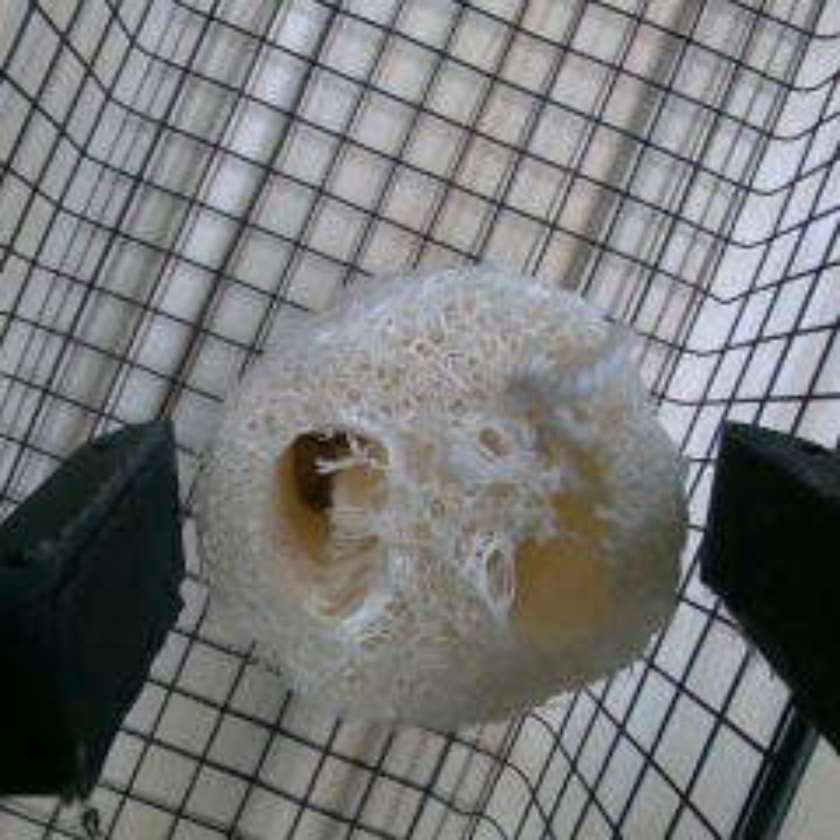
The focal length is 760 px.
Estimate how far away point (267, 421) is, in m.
0.091
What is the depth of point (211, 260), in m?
0.173
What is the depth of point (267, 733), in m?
0.174
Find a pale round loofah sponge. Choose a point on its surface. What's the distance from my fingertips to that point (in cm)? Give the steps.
Where the fingertips would meet: at (443, 470), depth: about 11.4 cm
Pale round loofah sponge: at (442, 505), depth: about 9.2 cm
Ahead = object depth - fingertip depth = 9.2 - 11.4 = -2.2 cm
Right of the fingertips: about -0.2 cm
Down from the fingertips: about 0.3 cm
Distance = sqrt(ahead^2 + right^2 + down^2) = sqrt((-2.2)^2 + (-0.2)^2 + 0.3^2) = 2.2 cm
